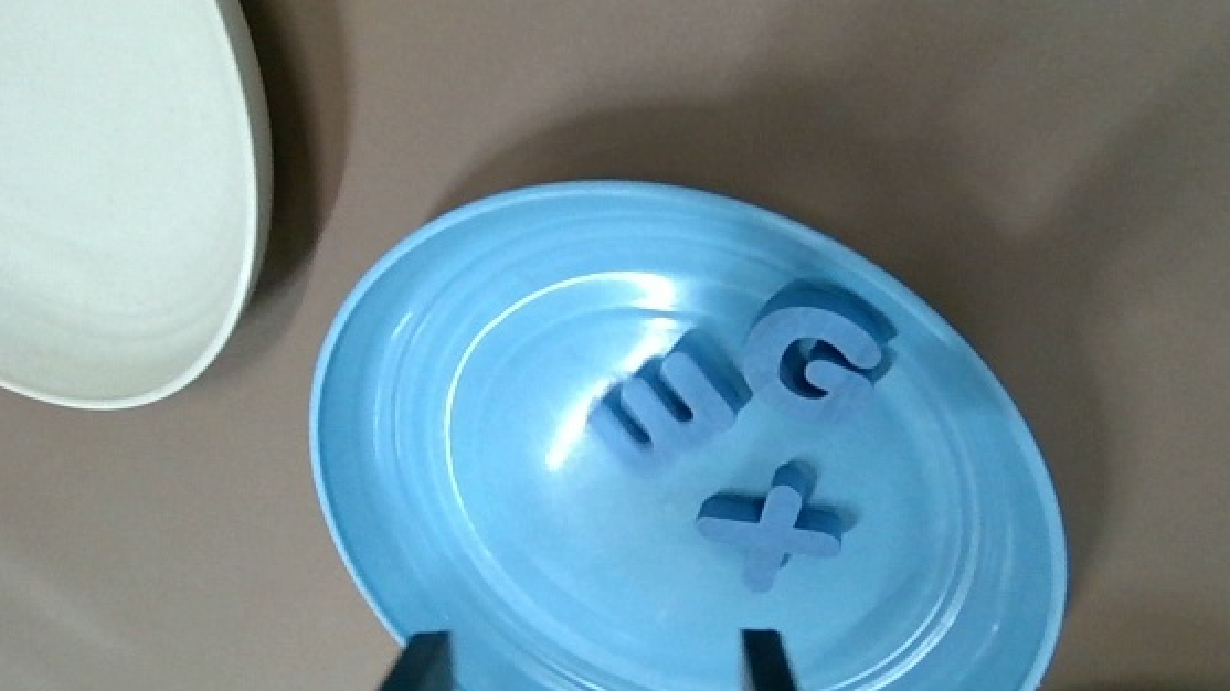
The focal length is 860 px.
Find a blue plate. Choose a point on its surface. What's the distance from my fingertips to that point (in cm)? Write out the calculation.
Where the fingertips would meet: at (595, 667), depth: about 16.4 cm
Blue plate: at (394, 486), depth: about 25.8 cm
Forward = object depth - fingertip depth = 25.8 - 16.4 = 9.4 cm
Right of the fingertips: about -6.7 cm
Down from the fingertips: about -2.0 cm
Distance = sqrt(forward^2 + right^2 + down^2) = sqrt(9.4^2 + (-6.7)^2 + (-2.0)^2) = 11.7 cm
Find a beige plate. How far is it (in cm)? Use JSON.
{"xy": [76, 153], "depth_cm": 25.0}
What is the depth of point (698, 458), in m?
0.229
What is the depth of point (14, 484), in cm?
35.0
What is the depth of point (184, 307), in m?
0.257
